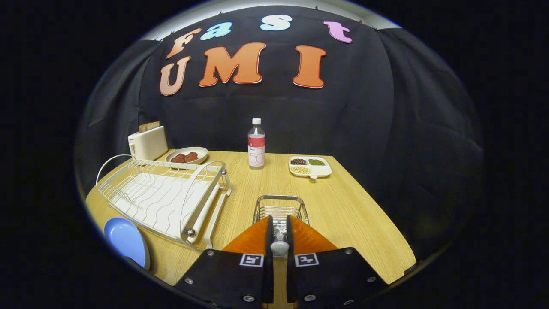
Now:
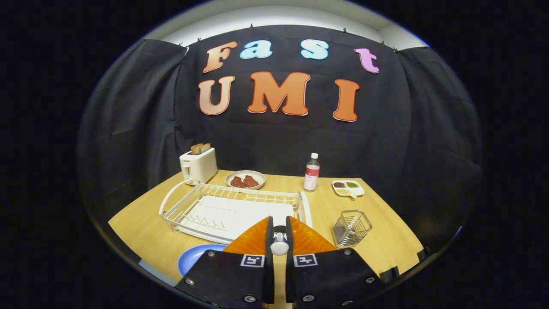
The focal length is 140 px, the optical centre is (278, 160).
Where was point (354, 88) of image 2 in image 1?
[319, 54]
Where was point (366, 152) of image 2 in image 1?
[338, 125]
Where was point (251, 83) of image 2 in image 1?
[205, 59]
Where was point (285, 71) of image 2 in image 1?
[240, 44]
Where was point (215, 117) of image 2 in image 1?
[172, 97]
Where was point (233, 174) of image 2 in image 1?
[178, 152]
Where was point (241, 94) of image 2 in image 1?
[195, 71]
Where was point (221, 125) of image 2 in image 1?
[176, 104]
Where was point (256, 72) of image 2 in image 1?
[210, 49]
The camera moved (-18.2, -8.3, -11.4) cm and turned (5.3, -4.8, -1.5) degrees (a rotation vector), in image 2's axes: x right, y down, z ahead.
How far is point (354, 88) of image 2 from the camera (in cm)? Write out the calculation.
In image 1: (319, 54)
Lens distortion: too large to triangulate
Depth by eye ≈ 64.0 cm
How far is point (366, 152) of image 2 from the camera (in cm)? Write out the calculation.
In image 1: (338, 125)
Lens distortion: too large to triangulate
Depth by eye ≈ 76.2 cm
